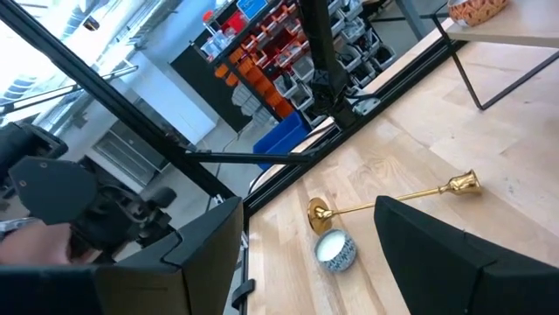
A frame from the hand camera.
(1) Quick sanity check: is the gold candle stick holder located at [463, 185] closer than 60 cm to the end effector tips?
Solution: Yes.
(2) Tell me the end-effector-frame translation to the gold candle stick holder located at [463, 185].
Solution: Right: 21.7 cm / down: 9.7 cm / forward: 22.1 cm.
